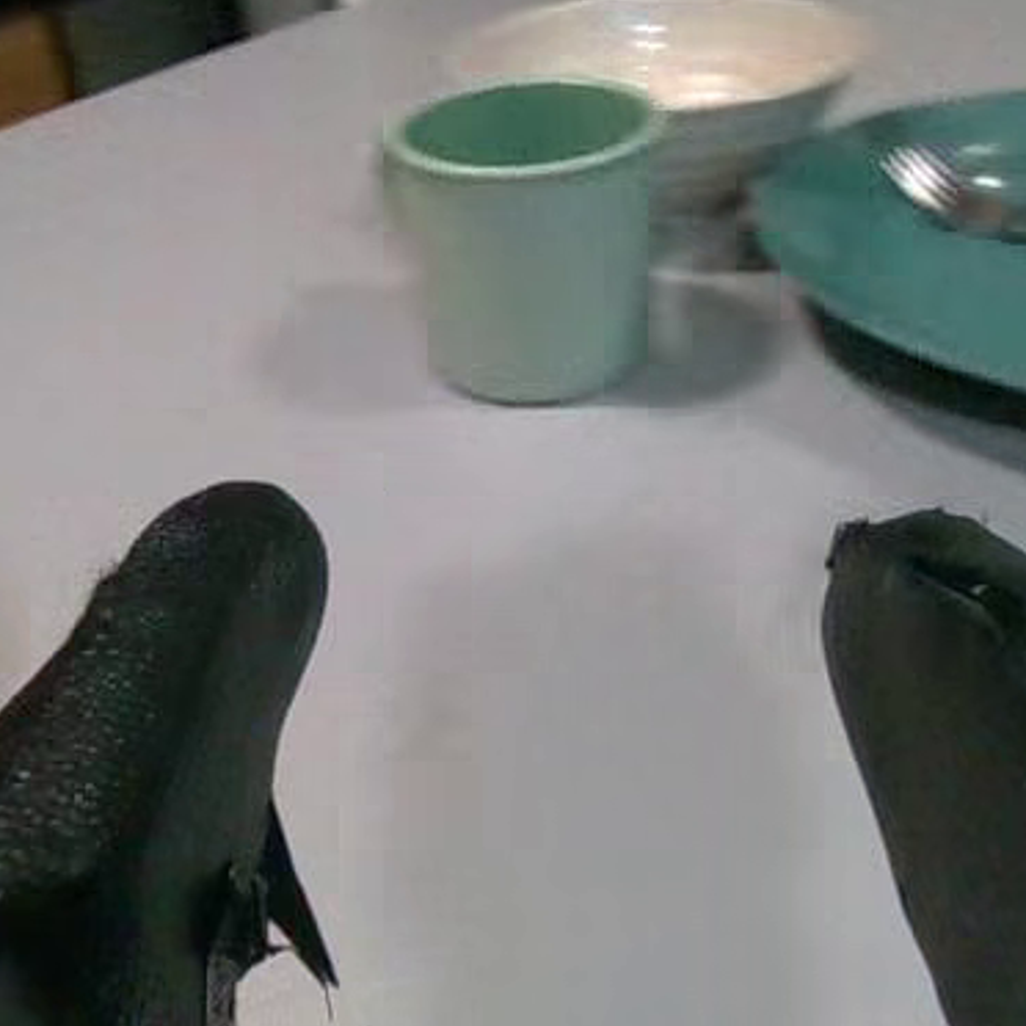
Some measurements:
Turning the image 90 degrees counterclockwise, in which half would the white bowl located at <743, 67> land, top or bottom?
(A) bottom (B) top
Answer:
B
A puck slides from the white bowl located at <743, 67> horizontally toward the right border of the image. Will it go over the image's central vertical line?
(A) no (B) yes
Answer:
A
